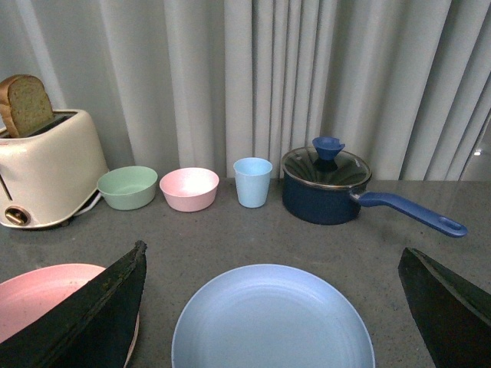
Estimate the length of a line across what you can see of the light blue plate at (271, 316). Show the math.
Actual size ≈ 21.4 cm
Edges: (180, 316), (359, 316)
Apparent size = 359 - 180 = 179 px
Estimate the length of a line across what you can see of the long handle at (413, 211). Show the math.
Actual size ≈ 16.4 cm
Edges: (359, 193), (466, 230)
Apparent size = √((466 - 359)² + (230 - 193)²) = 113 px
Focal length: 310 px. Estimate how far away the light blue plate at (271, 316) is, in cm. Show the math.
Depth = focal length · actual size / apparent size = 310 · 21.4 / 179 = 37.1 cm
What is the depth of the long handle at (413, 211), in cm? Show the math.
Depth = focal length · actual size / apparent size = 310 · 16.4 / 113 = 45.0 cm
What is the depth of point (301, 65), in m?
0.577
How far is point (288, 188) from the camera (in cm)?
57.8
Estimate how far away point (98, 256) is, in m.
0.485
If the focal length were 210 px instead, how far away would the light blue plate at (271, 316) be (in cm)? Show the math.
Depth = focal length · actual size / apparent size = 210 · 21.4 / 179 = 25.1 cm
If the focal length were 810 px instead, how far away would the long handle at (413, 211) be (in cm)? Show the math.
Depth = focal length · actual size / apparent size = 810 · 16.4 / 113 = 117.6 cm
